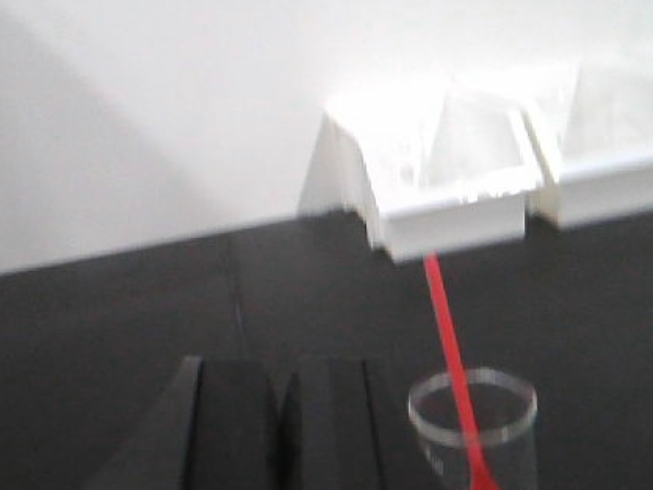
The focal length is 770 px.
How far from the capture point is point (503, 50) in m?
0.90

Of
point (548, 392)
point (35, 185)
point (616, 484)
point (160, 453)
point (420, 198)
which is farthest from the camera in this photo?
point (35, 185)

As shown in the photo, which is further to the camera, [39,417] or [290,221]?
[290,221]

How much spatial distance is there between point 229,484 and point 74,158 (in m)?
0.81

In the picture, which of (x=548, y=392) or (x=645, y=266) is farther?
(x=645, y=266)

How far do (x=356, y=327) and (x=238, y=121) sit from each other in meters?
0.35

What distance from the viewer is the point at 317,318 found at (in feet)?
2.09

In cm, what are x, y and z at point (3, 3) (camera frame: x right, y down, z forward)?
(-33.5, -25.1, 78.3)

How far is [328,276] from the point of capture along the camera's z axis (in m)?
0.72

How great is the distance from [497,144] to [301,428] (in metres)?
0.69

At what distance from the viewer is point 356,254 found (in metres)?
0.76

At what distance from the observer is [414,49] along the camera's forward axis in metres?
0.88

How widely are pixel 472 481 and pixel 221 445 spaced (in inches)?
10.68

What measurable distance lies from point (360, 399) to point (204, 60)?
782 millimetres

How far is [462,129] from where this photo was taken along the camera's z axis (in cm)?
83.8

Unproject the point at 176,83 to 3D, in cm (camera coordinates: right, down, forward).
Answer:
(-16.6, -17.8, 84.0)

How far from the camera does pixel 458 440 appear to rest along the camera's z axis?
0.34 meters

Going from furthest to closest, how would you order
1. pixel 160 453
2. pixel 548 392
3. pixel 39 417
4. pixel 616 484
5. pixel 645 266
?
pixel 645 266, pixel 39 417, pixel 548 392, pixel 616 484, pixel 160 453

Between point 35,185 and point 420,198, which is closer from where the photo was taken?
point 420,198

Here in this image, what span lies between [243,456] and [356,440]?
0.01 m

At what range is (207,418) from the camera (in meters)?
0.10

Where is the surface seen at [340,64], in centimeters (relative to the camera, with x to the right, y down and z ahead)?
(1.6, -20.4, 86.8)

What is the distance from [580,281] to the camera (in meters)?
0.63
